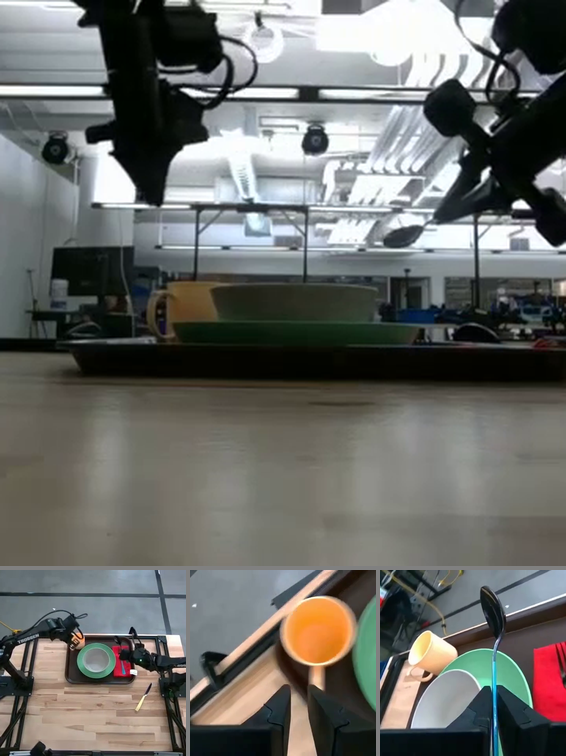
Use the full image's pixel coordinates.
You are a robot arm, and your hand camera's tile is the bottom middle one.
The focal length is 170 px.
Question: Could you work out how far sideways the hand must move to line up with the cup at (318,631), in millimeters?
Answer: 41 millimeters right

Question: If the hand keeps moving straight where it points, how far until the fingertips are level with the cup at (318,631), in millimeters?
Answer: 169 millimeters

